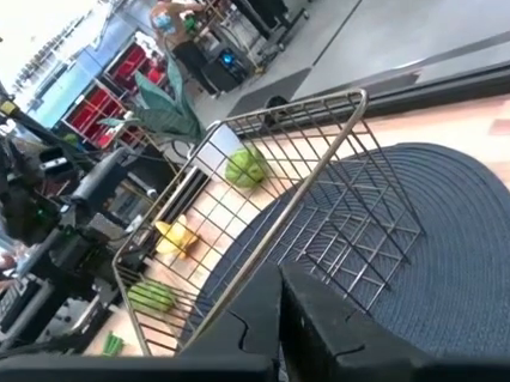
In the pointing direction, the distance still to close between the jaws and the basket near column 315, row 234 is 271 mm.
The sideways correction needed to align the end effector with the basket is 65 mm right.
